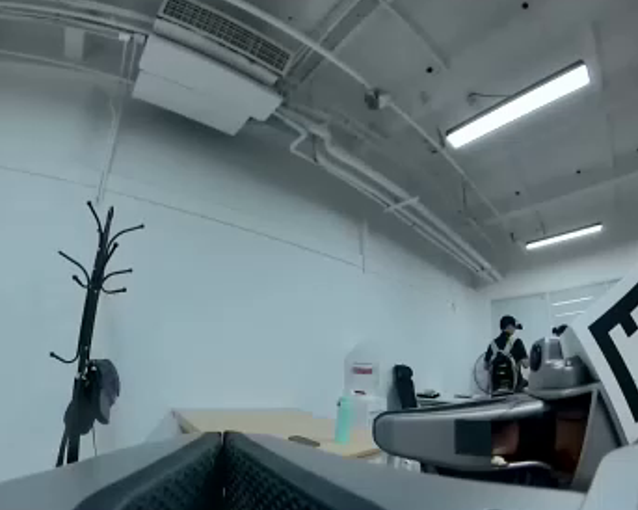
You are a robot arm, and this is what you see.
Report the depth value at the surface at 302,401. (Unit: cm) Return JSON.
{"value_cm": 227.1}
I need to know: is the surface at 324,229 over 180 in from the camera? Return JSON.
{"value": false}
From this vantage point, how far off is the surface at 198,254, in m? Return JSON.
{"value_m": 1.943}
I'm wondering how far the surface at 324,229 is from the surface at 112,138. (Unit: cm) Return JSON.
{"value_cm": 212.8}
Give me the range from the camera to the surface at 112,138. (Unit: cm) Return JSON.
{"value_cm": 166.2}
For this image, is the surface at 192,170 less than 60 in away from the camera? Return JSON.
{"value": false}
